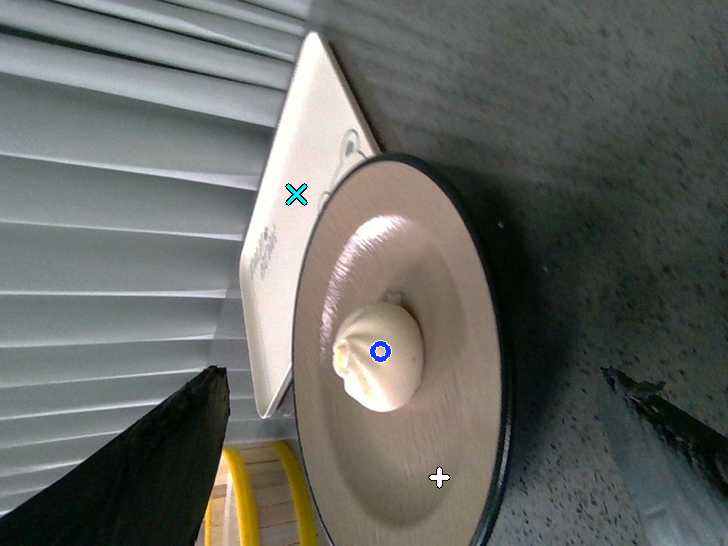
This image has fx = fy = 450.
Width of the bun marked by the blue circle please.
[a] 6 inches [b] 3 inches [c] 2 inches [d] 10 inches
c
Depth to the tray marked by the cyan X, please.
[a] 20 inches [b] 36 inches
a
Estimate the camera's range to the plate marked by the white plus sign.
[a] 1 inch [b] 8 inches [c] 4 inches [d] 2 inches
b
